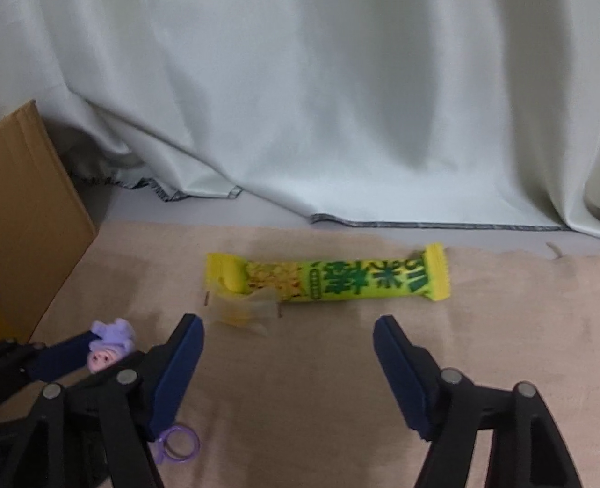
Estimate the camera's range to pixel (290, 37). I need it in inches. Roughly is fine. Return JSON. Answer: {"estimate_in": 7}
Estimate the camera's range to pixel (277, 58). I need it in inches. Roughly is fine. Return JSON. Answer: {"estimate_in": 7}
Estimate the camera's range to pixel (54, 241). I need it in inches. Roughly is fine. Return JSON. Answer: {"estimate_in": 7}
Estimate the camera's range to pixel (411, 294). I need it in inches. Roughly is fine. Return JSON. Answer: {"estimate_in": 6}
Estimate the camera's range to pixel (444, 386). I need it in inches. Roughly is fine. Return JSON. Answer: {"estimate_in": 3}
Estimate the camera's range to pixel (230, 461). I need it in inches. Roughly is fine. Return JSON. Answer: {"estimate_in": 4}
